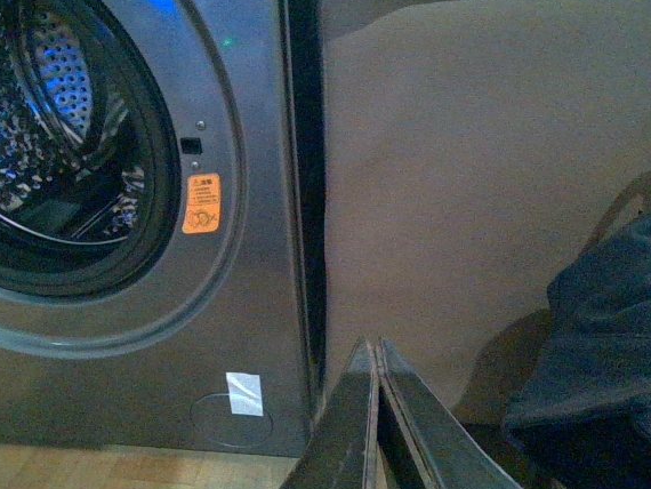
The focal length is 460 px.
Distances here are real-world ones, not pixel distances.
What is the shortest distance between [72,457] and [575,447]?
0.716 metres

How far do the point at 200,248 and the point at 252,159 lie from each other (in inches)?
4.61

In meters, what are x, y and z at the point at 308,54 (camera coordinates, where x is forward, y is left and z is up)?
(0.393, 0.014, 0.165)

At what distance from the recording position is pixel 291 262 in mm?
461

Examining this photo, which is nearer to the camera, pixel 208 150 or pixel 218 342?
pixel 208 150

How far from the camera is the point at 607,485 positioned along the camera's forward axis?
239 millimetres

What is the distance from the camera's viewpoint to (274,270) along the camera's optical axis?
468mm

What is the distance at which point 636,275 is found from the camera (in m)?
0.273

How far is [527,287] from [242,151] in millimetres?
316

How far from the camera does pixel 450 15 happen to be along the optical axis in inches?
13.76

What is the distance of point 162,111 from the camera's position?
397 millimetres

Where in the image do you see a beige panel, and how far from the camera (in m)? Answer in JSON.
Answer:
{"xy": [471, 171], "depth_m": 0.411}

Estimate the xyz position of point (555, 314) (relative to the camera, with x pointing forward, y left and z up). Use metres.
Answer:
(0.327, -0.166, -0.051)

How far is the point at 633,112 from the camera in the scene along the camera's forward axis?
0.372 meters

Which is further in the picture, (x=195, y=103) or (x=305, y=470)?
(x=195, y=103)

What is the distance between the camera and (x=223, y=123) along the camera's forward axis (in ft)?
1.285

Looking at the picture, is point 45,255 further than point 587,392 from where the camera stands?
Yes

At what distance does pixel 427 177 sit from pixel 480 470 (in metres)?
0.375

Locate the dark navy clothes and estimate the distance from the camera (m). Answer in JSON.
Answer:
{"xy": [620, 330], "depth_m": 0.260}
